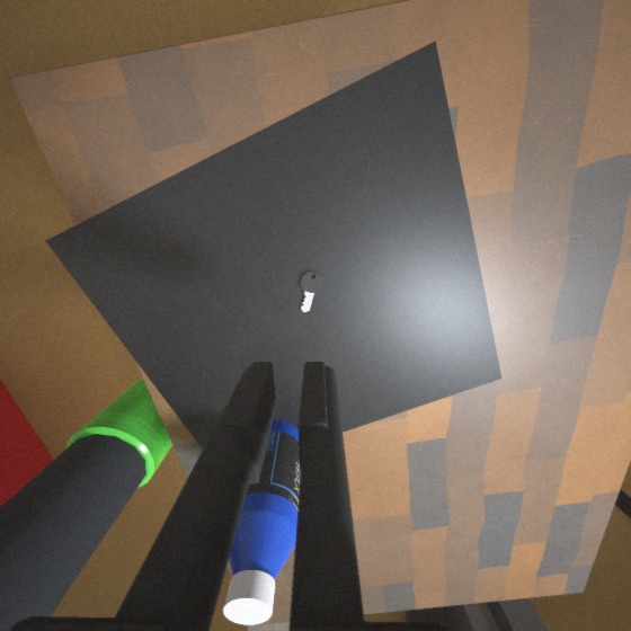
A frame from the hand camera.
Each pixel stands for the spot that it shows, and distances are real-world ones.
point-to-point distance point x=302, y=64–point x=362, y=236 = 0.122m
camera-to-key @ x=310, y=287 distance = 0.216m
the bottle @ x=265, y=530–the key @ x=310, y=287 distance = 0.185m
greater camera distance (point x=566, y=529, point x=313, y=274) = Point x=566, y=529
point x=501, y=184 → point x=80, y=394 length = 1.772m
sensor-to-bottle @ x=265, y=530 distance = 0.174m
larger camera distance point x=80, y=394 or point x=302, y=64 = Point x=80, y=394
